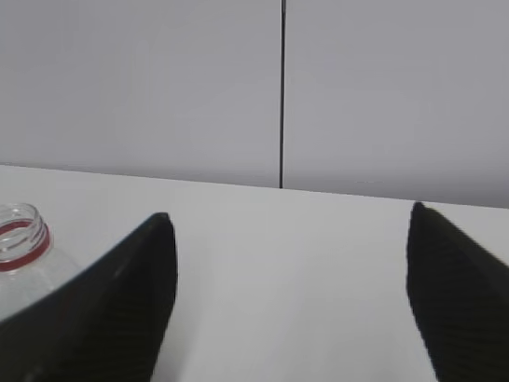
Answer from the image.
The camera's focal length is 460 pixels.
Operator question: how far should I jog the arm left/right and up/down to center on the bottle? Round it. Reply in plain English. Move 0.12 meters left and 0.07 meters down to align with the bottle.
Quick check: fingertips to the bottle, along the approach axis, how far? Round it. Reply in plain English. About 0.07 meters, forward only.
